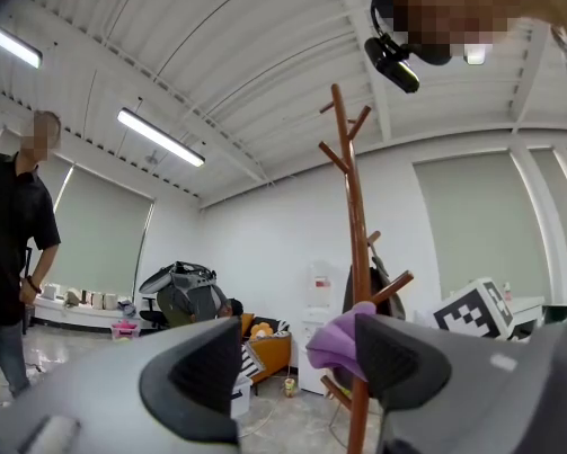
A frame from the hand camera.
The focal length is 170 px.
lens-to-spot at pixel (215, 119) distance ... 1.81 m.
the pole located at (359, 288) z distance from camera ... 0.27 m.
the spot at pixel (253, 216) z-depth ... 2.73 m.
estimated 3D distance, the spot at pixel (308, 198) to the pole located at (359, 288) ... 2.06 m.
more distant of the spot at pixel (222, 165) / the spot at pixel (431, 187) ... The spot at pixel (222, 165).
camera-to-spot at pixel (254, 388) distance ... 1.22 m.
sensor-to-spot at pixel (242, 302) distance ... 2.32 m.
